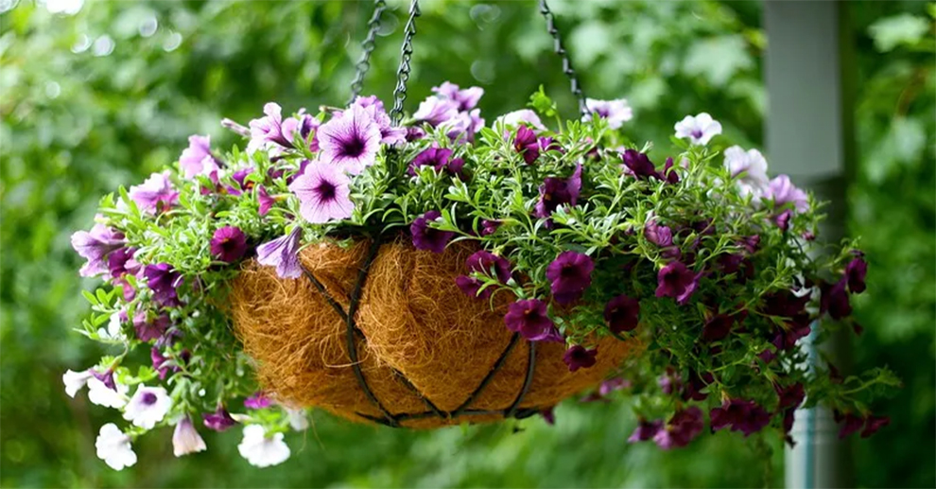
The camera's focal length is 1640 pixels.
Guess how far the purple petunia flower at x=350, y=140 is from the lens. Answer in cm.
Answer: 130.4
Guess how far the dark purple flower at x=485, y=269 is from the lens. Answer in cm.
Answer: 131.1
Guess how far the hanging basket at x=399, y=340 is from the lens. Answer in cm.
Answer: 135.7
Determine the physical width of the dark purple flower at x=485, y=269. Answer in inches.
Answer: 1.7
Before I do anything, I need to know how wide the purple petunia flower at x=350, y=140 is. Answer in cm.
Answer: 5.0
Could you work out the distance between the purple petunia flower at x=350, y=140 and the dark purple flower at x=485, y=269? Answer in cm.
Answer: 14.8
